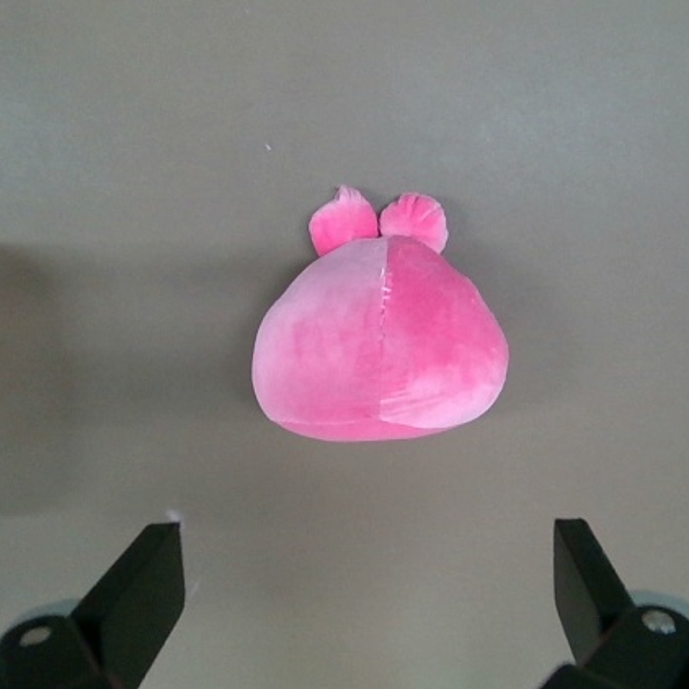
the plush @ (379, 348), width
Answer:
17.0 cm.
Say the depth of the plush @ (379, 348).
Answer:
42.4 cm.
